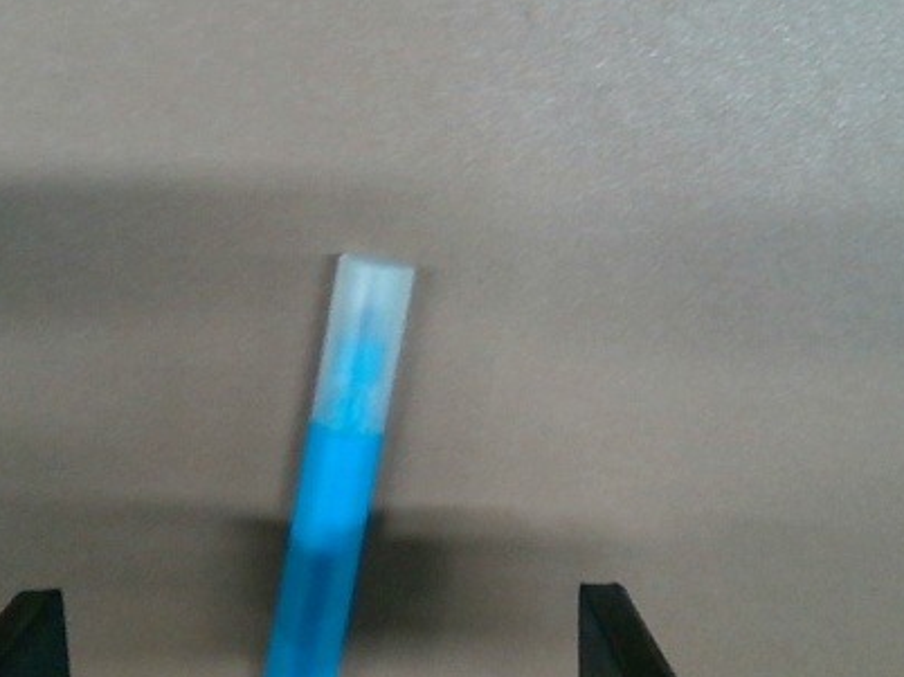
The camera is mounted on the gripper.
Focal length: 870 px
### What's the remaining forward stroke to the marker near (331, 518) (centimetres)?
1.5

